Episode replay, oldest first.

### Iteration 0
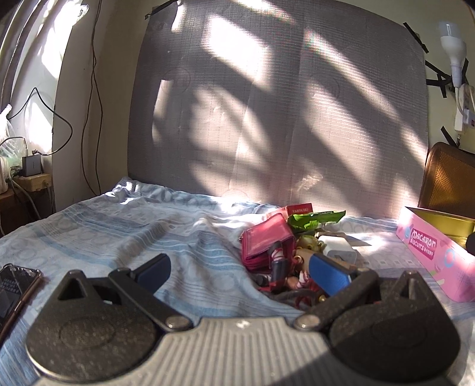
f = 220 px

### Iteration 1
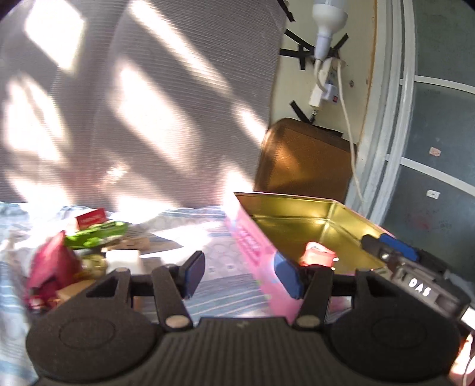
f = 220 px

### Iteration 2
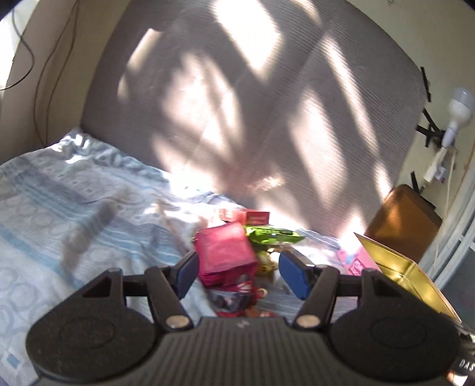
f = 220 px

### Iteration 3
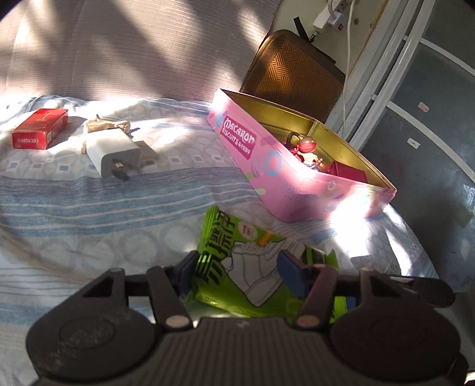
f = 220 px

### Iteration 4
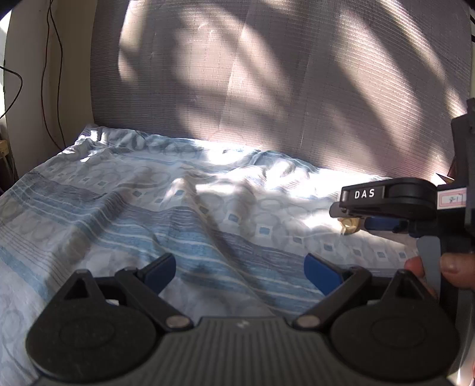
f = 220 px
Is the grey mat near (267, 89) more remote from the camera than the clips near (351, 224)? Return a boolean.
True
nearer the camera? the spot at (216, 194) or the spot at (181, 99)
The spot at (216, 194)
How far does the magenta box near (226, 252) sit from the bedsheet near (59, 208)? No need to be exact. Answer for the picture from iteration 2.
Approx. 235mm
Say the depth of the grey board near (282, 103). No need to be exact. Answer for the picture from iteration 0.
Approx. 451mm
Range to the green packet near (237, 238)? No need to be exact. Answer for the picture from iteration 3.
Approx. 159mm
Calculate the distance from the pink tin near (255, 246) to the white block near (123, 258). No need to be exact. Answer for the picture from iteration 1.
Approx. 189mm
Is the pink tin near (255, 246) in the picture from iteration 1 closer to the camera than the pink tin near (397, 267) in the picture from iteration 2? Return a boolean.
True
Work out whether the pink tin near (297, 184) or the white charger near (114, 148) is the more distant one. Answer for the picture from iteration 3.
The pink tin
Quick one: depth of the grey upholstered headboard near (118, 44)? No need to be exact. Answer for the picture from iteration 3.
Approx. 254mm
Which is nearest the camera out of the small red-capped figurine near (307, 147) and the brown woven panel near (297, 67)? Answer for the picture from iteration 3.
The small red-capped figurine
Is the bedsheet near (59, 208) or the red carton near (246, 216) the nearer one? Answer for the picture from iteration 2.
The bedsheet
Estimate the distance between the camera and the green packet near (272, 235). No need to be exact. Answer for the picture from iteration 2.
Approx. 318mm
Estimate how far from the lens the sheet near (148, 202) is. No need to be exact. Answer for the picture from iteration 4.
Approx. 244mm
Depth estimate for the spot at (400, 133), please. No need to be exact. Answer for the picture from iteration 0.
Approx. 418mm
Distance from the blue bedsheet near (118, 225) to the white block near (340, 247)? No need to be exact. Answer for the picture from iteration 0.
Approx. 357mm
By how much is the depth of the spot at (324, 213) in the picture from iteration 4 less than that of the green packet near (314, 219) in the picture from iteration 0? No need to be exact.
57mm
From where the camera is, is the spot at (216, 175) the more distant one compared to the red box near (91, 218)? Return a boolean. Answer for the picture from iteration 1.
True
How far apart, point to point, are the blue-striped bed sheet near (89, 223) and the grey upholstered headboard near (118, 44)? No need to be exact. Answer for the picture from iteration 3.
Approx. 315mm
